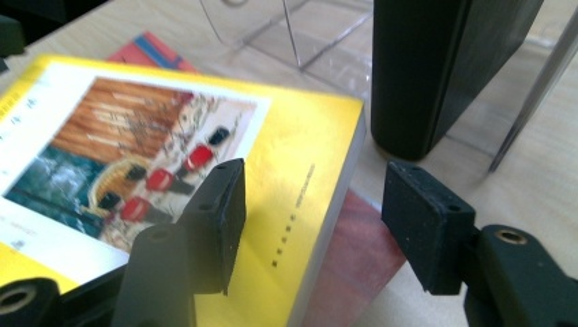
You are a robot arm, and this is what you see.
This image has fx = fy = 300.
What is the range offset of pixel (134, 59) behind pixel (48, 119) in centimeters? 4.9
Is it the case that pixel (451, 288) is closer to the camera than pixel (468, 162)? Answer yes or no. Yes
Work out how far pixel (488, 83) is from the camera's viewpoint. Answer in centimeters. 20.7
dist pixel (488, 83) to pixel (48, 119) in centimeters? 28.0
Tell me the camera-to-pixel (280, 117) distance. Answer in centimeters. 12.9
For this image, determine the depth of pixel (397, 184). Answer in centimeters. 8.7
